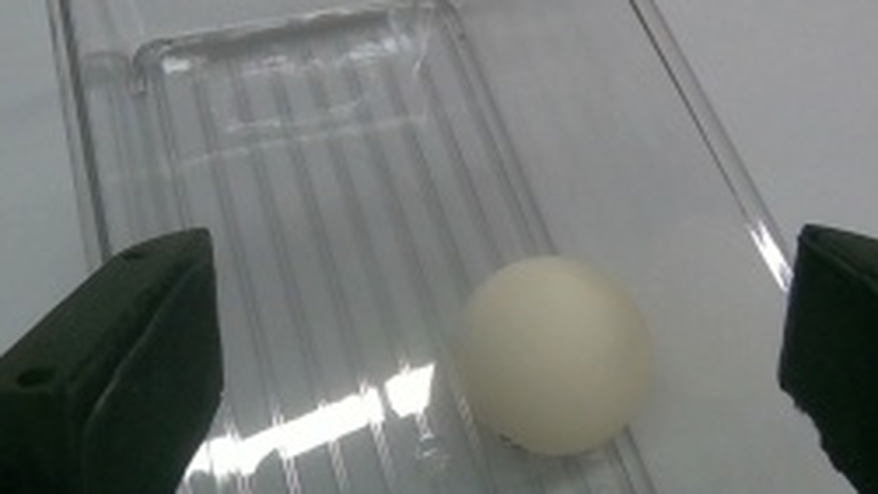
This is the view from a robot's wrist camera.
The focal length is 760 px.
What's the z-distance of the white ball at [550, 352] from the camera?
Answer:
About 14.4 centimetres from the camera.
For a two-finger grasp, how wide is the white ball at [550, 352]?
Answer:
About 3.9 centimetres.
